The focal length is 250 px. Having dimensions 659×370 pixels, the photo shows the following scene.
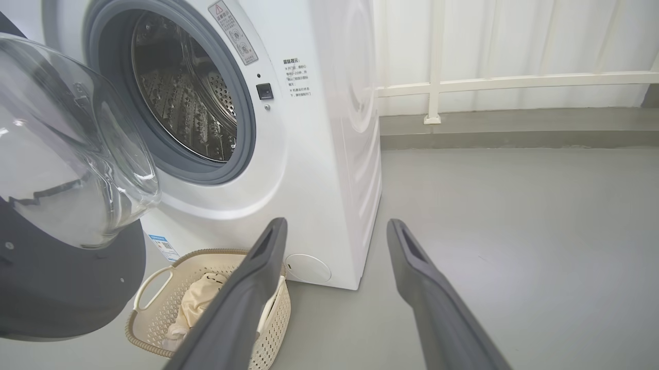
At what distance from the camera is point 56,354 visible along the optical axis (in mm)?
592

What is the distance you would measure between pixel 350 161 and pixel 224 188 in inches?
10.40

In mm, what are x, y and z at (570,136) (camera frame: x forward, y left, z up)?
(925, -916, 263)

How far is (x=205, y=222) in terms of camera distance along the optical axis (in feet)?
1.892

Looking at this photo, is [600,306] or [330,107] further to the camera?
[600,306]

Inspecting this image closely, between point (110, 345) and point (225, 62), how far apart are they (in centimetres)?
70.9

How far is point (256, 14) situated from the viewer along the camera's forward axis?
29.4cm

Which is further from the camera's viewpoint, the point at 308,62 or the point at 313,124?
the point at 313,124

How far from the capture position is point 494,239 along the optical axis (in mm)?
664

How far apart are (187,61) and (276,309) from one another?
2.353 ft

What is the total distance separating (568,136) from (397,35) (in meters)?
0.791

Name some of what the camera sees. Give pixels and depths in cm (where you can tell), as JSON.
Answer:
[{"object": "raised kerb", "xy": [515, 133], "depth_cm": 98.3}, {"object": "white railing", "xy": [515, 82], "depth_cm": 99.2}, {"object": "basket", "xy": [154, 288]}]

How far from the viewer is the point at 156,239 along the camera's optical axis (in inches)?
27.40

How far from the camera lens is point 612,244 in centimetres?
58.1

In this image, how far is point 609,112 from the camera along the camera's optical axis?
988 millimetres

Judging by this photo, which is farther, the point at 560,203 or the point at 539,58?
the point at 539,58

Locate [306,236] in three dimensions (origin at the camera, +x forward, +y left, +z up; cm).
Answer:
(50.9, 4.6, -6.3)

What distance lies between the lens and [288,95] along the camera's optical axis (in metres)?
0.342
